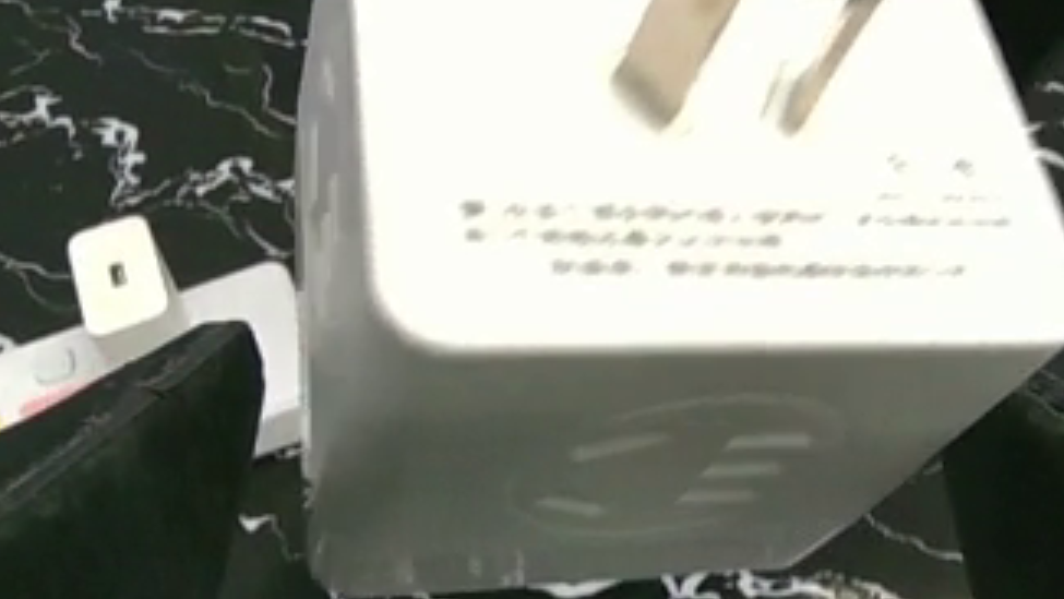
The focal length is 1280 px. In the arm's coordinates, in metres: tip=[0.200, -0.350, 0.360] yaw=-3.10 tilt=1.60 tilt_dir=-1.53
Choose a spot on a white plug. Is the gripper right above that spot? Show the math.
White plug: at (132, 312)
Where the gripper would land: (597, 377)
Offset right in the picture ~ -0.190 m
Offset up in the picture ~ 0.209 m
Picture right, in the arm's axes = (cos(yaw), sin(yaw)) = (cos(-3.10), sin(-3.10)) = (-0.999, -0.042)
Picture up, in the arm's axes = (-sin(yaw), cos(yaw)) = (0.042, -0.999)
Move = offset right * picture right + offset up * picture up = -0.190 * (-0.999, -0.042) + 0.209 * (0.042, -0.999) = (0.199, -0.201) m
Goal = tip + move = (0.200, -0.350) + (0.199, -0.201) = (0.399, -0.551) m
Distance to move = sqrt(0.199**2 + (-0.201)**2) = 0.283 m
Lined up (within 0.02 m)? 0.283 >= 0.02, so no
